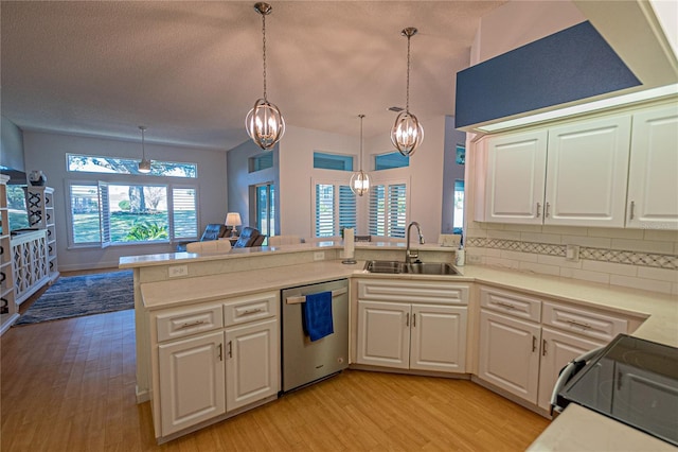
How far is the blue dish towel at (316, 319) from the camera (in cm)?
240.8
